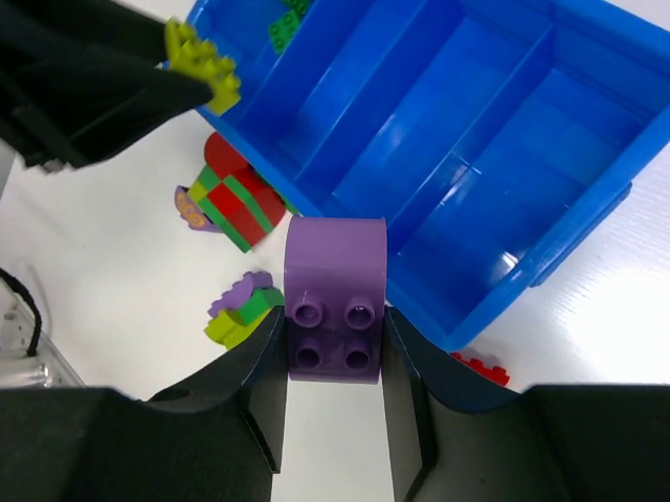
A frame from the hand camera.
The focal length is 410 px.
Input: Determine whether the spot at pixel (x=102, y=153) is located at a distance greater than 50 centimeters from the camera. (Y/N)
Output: N.
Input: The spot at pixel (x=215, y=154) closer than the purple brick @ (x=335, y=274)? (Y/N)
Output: N.
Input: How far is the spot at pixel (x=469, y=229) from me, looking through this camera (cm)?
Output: 31.5 centimeters.
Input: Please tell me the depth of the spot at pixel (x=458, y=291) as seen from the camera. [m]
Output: 0.316 meters.
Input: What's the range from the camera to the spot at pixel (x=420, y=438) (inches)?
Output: 2.9 inches.
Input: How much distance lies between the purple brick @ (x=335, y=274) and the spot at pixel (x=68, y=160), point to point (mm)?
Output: 176 millimeters.
